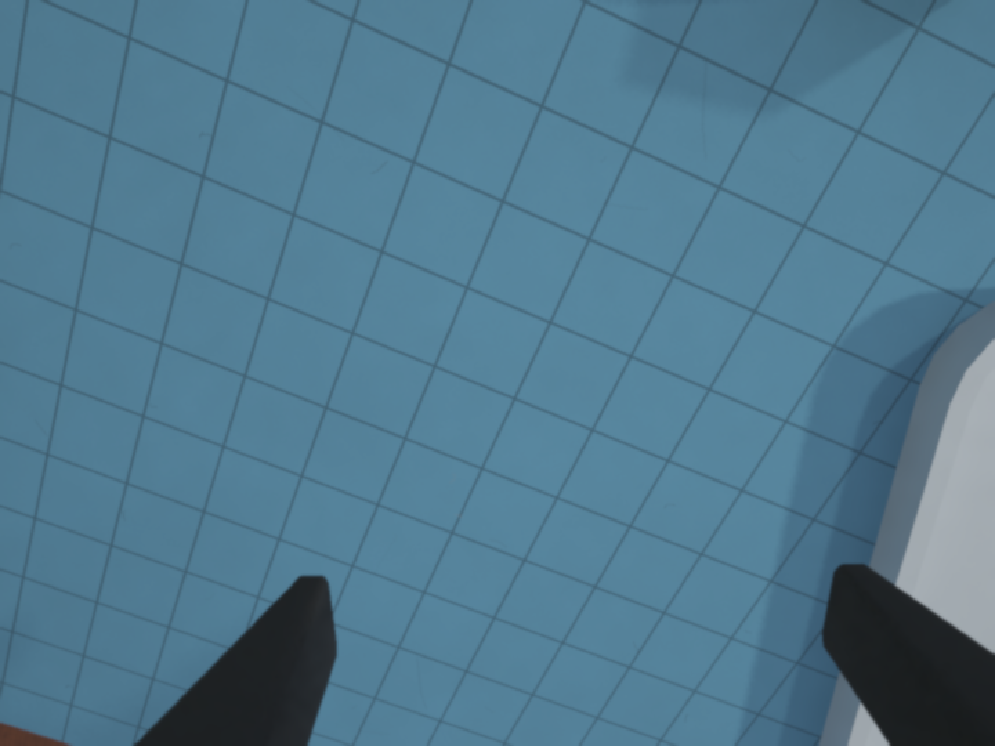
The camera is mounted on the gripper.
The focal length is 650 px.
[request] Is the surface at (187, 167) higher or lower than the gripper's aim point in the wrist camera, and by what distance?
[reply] Up 5.3 cm.
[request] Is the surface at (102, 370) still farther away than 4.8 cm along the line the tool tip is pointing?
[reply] Yes.
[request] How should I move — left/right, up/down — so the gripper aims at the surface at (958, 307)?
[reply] Right 10.7 cm / up 2.0 cm.
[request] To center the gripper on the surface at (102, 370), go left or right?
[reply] Left.
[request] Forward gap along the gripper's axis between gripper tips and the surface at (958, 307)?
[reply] 8.8 cm.
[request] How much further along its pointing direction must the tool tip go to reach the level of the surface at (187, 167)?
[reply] 9.6 cm.
